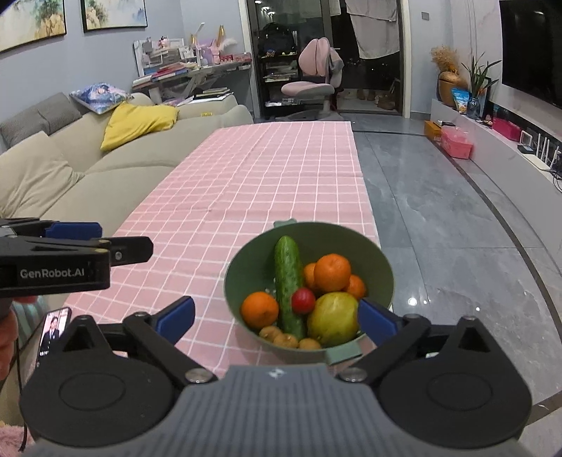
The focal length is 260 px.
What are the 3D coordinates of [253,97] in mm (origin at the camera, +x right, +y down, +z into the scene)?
(-276, -1530, 2608)

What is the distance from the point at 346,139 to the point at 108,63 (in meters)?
1.841

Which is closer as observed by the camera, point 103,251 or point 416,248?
point 103,251

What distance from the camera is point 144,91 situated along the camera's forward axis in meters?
1.716

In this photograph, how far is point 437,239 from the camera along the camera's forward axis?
3.261 ft

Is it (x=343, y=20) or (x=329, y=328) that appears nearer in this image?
(x=329, y=328)

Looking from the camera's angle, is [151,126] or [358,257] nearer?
[358,257]

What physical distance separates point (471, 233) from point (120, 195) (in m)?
1.434

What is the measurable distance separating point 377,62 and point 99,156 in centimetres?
335.8

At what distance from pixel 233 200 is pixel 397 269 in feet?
2.207

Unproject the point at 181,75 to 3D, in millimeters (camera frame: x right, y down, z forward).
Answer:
(-705, -1167, 1558)

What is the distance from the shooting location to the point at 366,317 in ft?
0.403

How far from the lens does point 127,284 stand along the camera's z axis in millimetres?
415

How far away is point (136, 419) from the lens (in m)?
0.036

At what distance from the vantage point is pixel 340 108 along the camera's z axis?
9.508 feet

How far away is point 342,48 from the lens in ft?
8.964

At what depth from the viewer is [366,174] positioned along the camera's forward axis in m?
1.501

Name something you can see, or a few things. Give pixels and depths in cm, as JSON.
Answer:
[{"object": "small red fruit", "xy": [303, 301], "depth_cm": 28.7}, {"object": "yellow-green fruit", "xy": [334, 318], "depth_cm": 26.8}]
